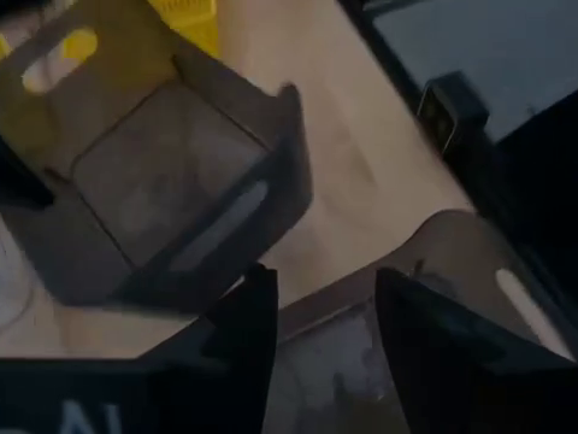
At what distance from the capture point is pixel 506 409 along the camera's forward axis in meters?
0.053

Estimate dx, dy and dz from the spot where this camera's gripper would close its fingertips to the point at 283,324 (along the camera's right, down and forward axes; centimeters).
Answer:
(-1.7, 5.8, 17.2)

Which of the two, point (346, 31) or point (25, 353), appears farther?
point (346, 31)

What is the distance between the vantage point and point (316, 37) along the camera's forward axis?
1.348 ft

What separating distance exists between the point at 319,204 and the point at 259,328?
25.0 cm

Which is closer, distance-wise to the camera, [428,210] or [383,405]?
[383,405]

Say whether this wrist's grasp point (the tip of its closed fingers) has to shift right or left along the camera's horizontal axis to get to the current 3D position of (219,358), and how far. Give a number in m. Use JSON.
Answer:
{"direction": "left", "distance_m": 0.023}

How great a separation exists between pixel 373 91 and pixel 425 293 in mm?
313

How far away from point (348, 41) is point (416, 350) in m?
0.384

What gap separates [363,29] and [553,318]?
32.0 centimetres

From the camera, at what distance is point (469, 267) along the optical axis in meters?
0.277

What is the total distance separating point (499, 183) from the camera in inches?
11.23

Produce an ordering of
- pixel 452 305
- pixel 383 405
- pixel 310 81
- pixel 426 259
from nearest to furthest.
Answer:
pixel 452 305 → pixel 383 405 → pixel 426 259 → pixel 310 81

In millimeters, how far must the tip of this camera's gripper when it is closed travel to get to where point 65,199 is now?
211

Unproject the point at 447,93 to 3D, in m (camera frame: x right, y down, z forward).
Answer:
(0.119, -0.093, 0.289)

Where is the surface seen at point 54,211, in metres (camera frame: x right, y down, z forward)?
(-0.144, -0.003, 0.241)

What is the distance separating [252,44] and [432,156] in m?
0.231

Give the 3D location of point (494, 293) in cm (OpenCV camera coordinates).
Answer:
(14.3, 5.3, 26.6)

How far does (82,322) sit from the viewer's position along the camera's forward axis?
0.308 m

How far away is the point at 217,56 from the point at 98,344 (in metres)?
0.305

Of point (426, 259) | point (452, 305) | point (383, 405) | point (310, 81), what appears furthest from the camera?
point (310, 81)

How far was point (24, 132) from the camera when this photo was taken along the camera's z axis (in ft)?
0.803

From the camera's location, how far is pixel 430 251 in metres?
0.288

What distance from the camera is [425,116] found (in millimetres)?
317

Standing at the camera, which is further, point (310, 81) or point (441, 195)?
point (310, 81)

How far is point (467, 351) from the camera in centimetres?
6.2

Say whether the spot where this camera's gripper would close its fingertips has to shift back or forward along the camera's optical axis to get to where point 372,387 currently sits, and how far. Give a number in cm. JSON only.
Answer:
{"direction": "forward", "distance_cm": 14.3}
